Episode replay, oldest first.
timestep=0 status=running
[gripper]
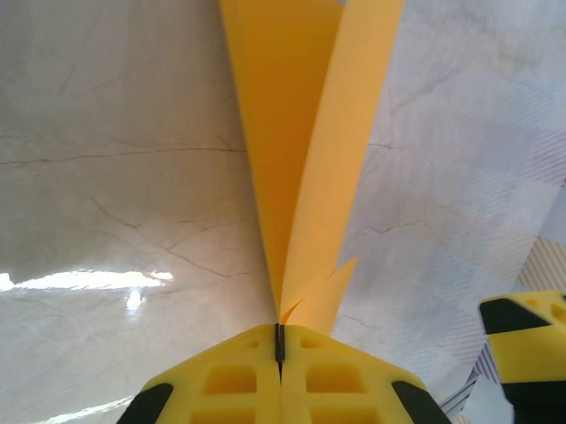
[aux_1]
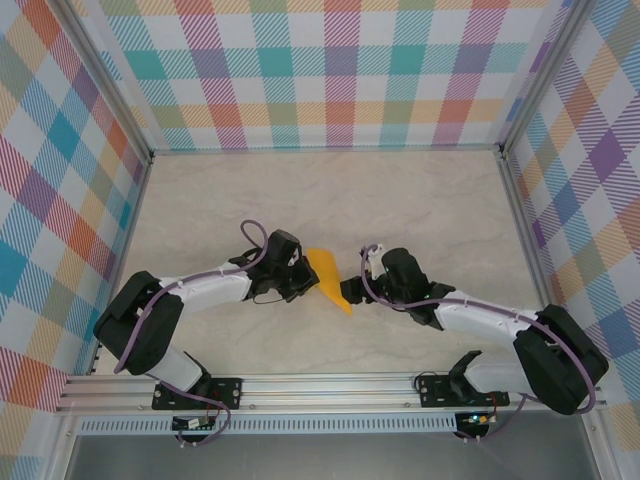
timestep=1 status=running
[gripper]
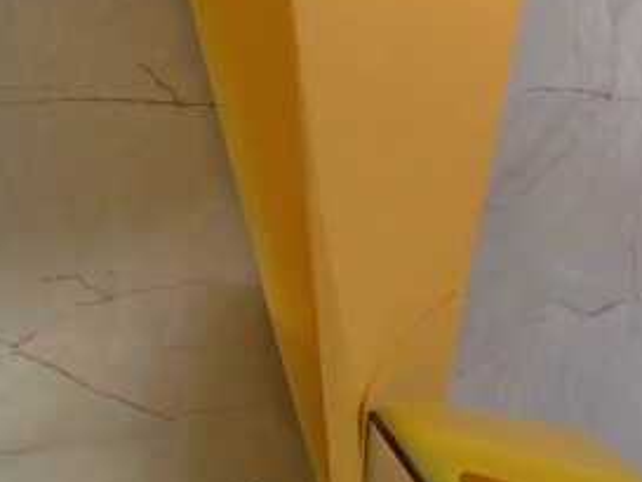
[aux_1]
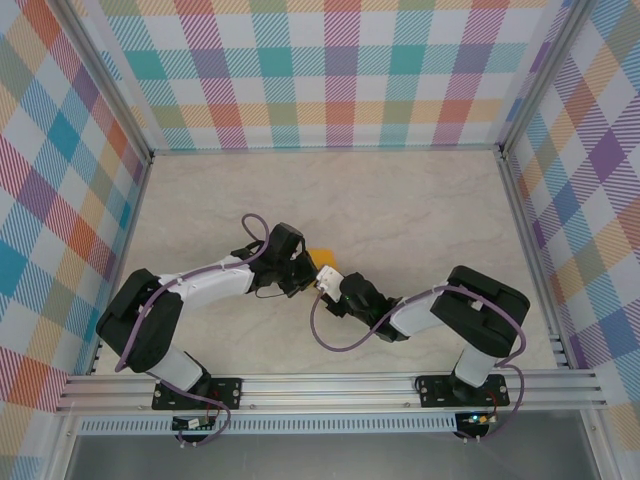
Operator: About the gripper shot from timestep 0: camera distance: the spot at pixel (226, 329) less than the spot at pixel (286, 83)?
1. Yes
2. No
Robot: 2.
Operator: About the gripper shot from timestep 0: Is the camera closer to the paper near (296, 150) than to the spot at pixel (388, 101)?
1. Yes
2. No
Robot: 1.
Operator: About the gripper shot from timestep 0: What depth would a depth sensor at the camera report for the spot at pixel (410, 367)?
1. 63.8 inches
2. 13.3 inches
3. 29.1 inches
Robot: 2.
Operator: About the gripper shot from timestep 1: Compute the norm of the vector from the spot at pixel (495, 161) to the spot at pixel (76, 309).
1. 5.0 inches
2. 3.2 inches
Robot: 2.
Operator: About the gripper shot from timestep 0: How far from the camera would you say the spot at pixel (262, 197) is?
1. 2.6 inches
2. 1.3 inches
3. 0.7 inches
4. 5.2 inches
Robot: 4.
